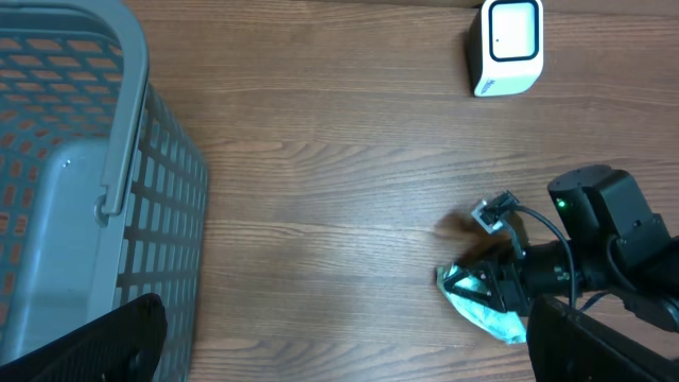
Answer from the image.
how far away is the grey basket at (104, 170) from the camera in this shot 22.3cm.
Tell me which way, left or right, the TCP should go for the grey basket at (104, 170). Left.
